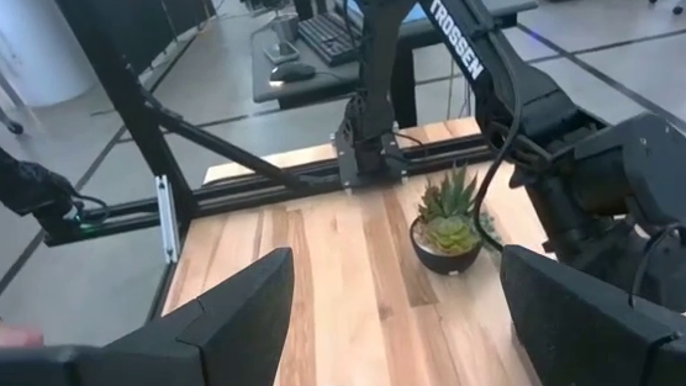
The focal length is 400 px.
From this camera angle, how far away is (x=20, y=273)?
2120mm

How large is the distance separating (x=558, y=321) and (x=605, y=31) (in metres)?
4.249

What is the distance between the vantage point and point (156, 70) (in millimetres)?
4370

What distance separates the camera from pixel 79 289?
1938 mm

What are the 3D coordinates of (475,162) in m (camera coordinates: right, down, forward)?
(0.255, -0.059, 0.759)

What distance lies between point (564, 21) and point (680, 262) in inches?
167.17

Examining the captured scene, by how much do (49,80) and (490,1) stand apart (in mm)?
4174

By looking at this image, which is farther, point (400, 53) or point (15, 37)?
point (15, 37)

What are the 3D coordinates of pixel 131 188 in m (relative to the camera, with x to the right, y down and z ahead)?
(-1.304, -0.030, 2.531)

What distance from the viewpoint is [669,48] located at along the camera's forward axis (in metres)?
2.906

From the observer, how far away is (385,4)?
47.8 cm

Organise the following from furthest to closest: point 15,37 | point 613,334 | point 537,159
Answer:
point 15,37, point 537,159, point 613,334

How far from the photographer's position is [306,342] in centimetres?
52.4

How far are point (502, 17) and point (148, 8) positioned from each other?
4.499 meters

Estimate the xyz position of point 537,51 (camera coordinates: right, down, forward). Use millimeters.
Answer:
(1629, -1187, 3272)

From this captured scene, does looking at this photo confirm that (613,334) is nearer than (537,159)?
Yes

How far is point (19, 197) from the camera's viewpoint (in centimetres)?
70.3

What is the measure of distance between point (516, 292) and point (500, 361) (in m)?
0.422

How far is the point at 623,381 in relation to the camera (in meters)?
0.061

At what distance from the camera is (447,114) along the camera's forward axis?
2544mm

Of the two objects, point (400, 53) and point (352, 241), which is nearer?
point (352, 241)

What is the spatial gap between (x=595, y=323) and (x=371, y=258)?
55.6 centimetres

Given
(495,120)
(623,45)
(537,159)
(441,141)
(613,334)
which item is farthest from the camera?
(623,45)
